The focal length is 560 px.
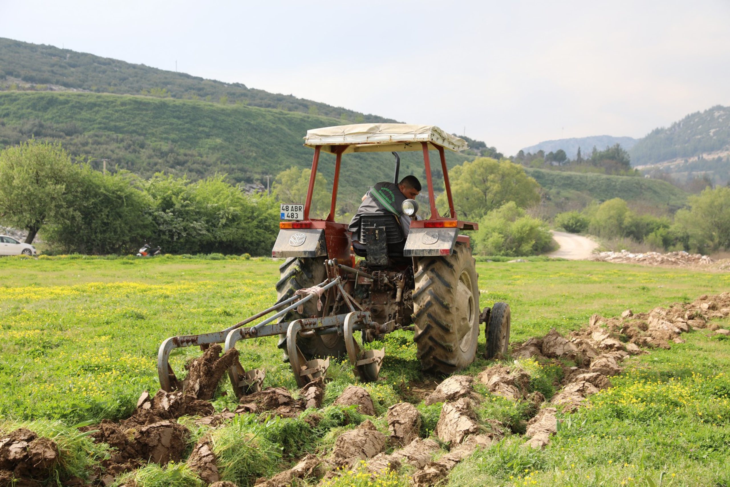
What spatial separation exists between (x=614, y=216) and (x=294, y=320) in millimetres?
59980

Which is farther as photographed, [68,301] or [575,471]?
[68,301]

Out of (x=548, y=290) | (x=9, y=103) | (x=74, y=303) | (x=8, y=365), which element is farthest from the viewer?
(x=9, y=103)

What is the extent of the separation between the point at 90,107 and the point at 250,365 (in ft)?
244

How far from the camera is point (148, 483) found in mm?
3516

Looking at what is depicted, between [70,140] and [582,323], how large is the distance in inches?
2390

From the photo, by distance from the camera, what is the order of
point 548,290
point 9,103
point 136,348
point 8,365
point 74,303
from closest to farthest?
point 8,365 → point 136,348 → point 74,303 → point 548,290 → point 9,103

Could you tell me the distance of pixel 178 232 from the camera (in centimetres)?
3216

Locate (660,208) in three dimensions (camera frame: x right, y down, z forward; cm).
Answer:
(4171, -491, 7931)

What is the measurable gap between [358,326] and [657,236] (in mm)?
57937

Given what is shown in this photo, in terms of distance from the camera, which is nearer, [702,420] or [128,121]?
[702,420]

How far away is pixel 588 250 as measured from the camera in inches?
2005

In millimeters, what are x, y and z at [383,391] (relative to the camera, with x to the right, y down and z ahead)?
(193, 1506, 5715)

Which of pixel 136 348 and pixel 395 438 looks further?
pixel 136 348

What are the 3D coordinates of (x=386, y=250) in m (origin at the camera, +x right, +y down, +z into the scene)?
(0.27, 0.08, 7.11)

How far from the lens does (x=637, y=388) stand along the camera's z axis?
5574mm

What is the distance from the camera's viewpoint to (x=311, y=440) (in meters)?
4.57

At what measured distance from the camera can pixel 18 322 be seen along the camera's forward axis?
905 cm

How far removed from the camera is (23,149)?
29.4 metres

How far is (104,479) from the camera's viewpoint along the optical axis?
3.69 meters

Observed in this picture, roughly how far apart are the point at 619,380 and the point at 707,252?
5716cm

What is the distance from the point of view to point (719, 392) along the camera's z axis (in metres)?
5.74

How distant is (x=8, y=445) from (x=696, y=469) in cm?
450
